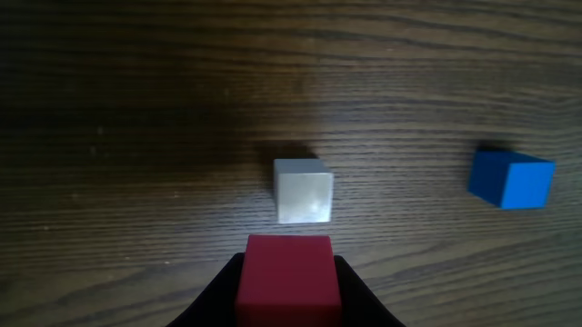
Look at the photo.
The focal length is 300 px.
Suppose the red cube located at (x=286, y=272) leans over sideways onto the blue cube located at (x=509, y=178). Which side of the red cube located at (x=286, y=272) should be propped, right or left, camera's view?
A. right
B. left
A. right
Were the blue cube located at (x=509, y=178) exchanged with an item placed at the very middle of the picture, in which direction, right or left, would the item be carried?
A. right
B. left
A. right
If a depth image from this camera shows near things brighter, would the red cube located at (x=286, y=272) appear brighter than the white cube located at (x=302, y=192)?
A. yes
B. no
A. yes
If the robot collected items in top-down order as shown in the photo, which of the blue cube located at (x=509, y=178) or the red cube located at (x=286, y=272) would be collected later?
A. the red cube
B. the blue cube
A. the red cube
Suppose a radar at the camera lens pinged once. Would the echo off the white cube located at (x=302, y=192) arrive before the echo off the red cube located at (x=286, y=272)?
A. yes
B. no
B. no
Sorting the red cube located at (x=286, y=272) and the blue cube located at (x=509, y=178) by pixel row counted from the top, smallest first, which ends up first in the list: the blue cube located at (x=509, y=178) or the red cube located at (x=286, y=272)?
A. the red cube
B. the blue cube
B. the blue cube
